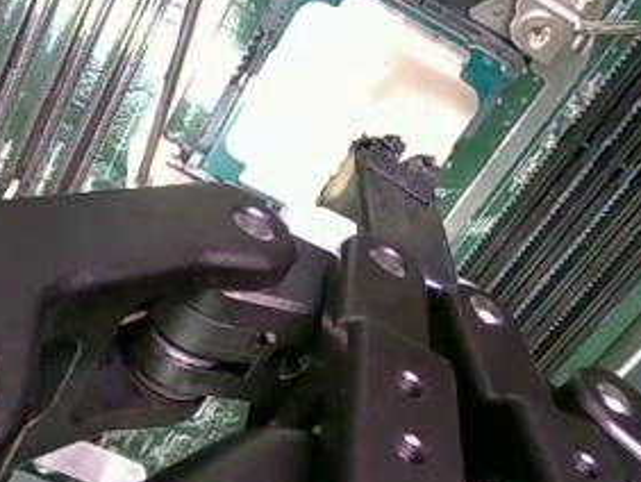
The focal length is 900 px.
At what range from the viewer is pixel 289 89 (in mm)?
185

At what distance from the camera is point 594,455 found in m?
0.10

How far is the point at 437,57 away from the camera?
0.598 ft

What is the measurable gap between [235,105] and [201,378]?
0.09 metres

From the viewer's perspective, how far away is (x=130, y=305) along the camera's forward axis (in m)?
0.10

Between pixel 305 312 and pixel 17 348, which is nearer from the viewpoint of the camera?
pixel 17 348

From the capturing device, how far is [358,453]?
0.257ft

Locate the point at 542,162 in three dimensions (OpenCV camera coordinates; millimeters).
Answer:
(49, -17, 202)

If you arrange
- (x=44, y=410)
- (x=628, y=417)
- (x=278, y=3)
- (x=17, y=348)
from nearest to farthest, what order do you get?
(x=17, y=348)
(x=44, y=410)
(x=628, y=417)
(x=278, y=3)

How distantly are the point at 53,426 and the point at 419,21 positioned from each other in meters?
0.12

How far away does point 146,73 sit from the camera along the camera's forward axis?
0.19m

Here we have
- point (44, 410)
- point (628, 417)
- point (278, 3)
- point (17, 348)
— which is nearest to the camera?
point (17, 348)

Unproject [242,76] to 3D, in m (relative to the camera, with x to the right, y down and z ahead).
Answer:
(-0.017, -0.035, 0.190)

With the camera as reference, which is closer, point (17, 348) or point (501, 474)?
point (17, 348)

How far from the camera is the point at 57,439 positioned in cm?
10.0

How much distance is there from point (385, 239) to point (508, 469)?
0.147 feet

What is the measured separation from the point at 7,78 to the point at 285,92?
0.06 meters

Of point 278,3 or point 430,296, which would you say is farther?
point 278,3

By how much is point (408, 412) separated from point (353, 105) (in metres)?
0.11

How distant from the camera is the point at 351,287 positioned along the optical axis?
0.365 feet

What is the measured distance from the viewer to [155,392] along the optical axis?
11.0 centimetres

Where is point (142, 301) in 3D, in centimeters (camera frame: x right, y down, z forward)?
(-2.0, 0.7, 9.9)
